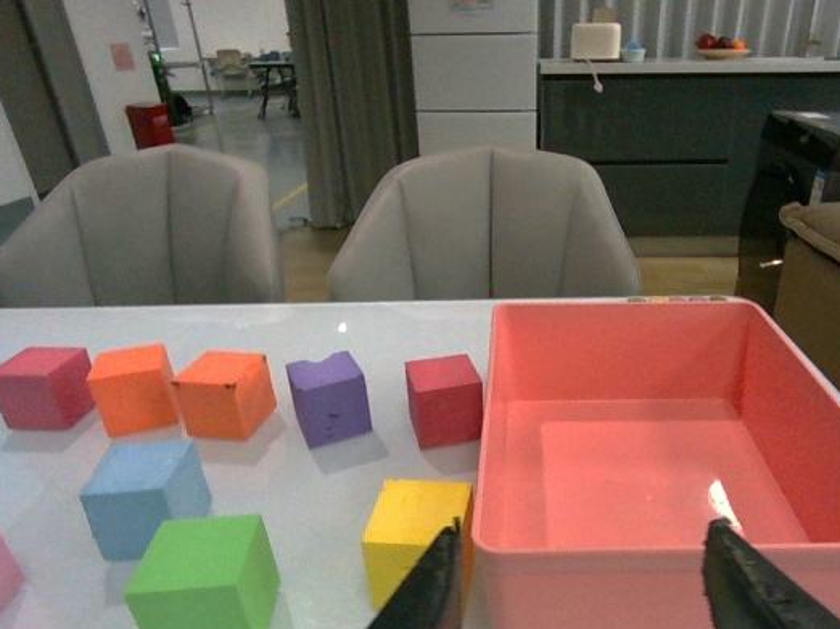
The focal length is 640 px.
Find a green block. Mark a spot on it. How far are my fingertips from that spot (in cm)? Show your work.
Where the fingertips would meet: at (553, 537), depth ≈ 10.0 cm
Green block: at (200, 596), depth ≈ 36.1 cm
Ahead = object depth - fingertip depth = 36.1 - 10.0 = 26.1 cm
Right of the fingertips ≈ -17.9 cm
Down from the fingertips ≈ 9.2 cm
Straight-line distance = √(ahead² + right² + down²) = √(26.1² + (-17.9)² + 9.2²) = 33.0 cm
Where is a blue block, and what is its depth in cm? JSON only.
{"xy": [145, 483], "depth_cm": 43.8}
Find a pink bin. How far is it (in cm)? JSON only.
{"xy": [639, 419], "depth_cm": 61.8}
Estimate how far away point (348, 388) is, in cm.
57.1
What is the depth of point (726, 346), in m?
0.62
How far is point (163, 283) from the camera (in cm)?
110.0
